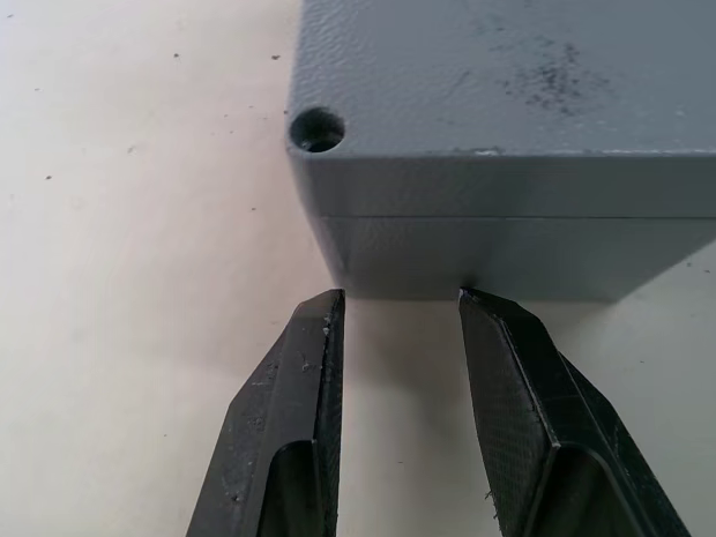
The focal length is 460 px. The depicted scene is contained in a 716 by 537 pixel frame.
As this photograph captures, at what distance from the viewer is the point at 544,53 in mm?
63

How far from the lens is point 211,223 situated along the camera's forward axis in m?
0.118

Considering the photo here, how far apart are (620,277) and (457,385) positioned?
1.55 inches

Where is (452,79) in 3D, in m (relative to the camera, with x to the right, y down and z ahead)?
(0.013, -0.026, 0.061)

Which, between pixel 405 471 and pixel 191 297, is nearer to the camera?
pixel 405 471

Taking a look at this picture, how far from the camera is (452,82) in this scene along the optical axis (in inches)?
2.41

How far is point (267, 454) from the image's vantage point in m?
0.058

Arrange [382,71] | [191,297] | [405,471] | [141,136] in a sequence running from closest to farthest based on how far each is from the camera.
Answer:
[382,71] → [405,471] → [191,297] → [141,136]

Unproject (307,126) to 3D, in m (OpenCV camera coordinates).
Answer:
(-0.007, -0.019, 0.062)

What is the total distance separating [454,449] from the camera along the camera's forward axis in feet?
0.296

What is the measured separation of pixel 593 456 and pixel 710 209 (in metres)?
0.039

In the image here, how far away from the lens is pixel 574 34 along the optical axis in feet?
0.210

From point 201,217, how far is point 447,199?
0.076 meters

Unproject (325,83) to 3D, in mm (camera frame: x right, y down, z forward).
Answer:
(-4, -25, 62)

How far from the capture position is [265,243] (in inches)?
4.49

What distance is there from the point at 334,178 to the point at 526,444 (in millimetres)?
45

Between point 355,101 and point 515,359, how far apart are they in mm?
45

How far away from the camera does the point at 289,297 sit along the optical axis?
0.357 ft

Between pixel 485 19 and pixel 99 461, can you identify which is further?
pixel 99 461

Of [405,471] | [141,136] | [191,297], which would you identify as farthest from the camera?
[141,136]

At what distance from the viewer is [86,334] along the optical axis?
0.363ft

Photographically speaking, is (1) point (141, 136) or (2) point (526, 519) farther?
(1) point (141, 136)
